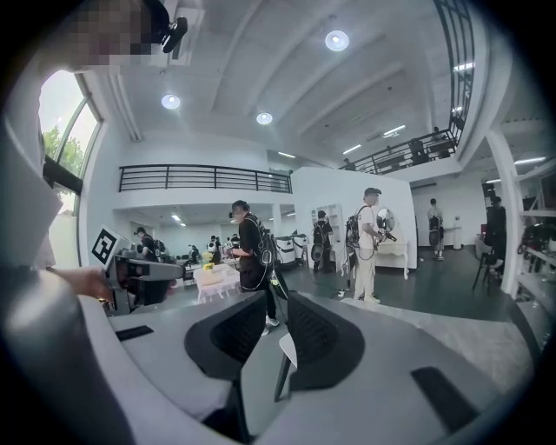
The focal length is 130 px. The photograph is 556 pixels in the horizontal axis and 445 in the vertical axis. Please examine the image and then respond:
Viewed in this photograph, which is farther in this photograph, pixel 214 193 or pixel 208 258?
pixel 214 193

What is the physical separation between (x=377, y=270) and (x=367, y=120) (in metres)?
6.432

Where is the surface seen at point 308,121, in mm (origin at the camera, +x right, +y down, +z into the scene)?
(1387, -4649, 4947)

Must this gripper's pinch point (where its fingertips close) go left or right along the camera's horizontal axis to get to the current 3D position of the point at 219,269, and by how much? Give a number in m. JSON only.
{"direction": "left", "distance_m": 0.886}

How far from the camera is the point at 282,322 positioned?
1692 mm

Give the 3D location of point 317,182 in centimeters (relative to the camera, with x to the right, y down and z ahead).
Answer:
(133.8, -139.7, 423.9)

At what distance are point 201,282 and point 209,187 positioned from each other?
330.3cm

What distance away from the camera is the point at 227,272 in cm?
174.9

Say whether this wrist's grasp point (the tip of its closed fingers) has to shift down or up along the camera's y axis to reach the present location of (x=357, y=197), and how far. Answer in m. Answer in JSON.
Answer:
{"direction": "up", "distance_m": 0.775}

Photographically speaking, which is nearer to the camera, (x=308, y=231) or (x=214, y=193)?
(x=214, y=193)

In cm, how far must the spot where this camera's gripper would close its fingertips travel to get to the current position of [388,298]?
274.6

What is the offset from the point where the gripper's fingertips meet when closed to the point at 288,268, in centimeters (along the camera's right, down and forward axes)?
(36.3, 144.7, 411.3)

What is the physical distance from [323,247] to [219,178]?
3943 millimetres

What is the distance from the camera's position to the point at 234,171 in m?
4.222

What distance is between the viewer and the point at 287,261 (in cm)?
425.8

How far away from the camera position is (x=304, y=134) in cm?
578.1

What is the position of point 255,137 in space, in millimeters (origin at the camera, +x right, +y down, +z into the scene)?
(-922, -3571, 4806)

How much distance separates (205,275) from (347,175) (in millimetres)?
4112

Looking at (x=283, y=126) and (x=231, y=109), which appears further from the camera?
(x=283, y=126)

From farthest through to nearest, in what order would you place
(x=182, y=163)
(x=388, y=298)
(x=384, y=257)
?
1. (x=182, y=163)
2. (x=384, y=257)
3. (x=388, y=298)

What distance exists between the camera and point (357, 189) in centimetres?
321.0

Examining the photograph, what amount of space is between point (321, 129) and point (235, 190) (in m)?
5.174

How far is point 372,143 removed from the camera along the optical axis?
5770mm

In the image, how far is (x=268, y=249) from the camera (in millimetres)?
1463

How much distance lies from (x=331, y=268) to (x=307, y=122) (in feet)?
20.100

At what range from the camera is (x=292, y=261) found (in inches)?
170.84

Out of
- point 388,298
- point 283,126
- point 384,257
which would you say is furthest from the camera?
point 283,126
